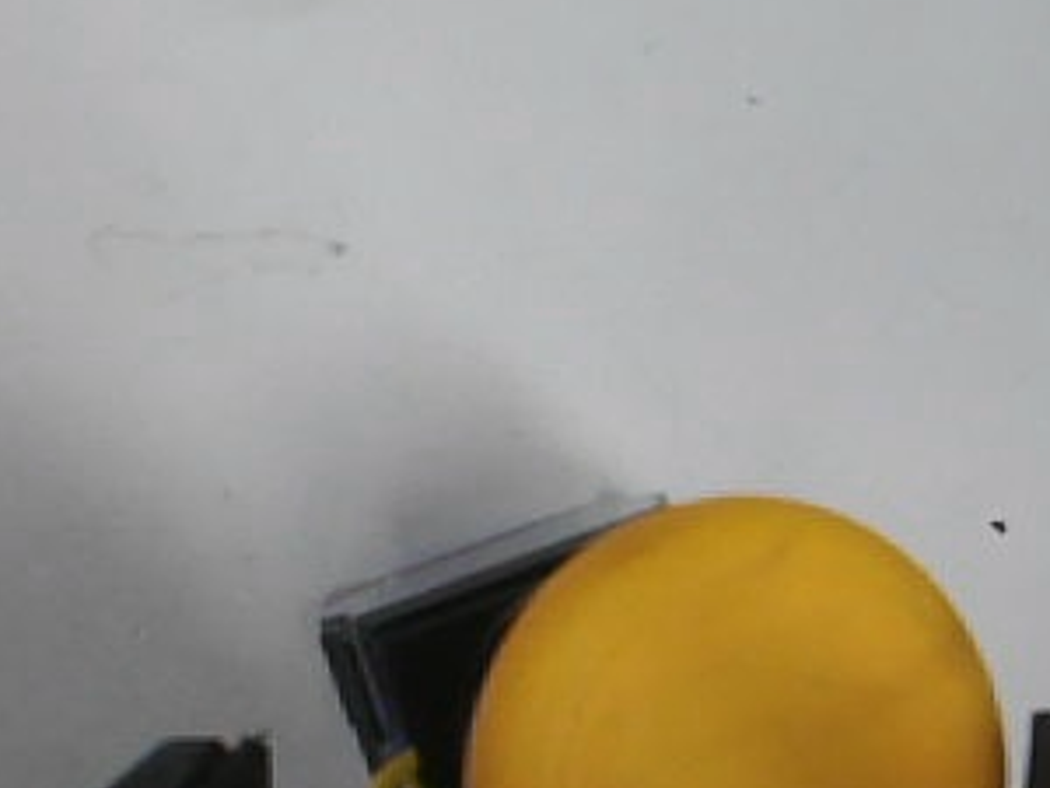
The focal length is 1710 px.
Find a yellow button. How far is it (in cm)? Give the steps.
Pixel: (733, 761)
Edges: (467, 786), (1002, 786)
Size in pixels = 1002 - 467 = 535 px
True size ~ 3.7 cm
Distance from the camera = focal length * true size / size in pixels = 1710 * 3.7 / 535 = 11.8 cm
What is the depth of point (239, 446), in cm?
17.2
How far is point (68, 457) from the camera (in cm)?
16.7
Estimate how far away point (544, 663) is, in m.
0.111
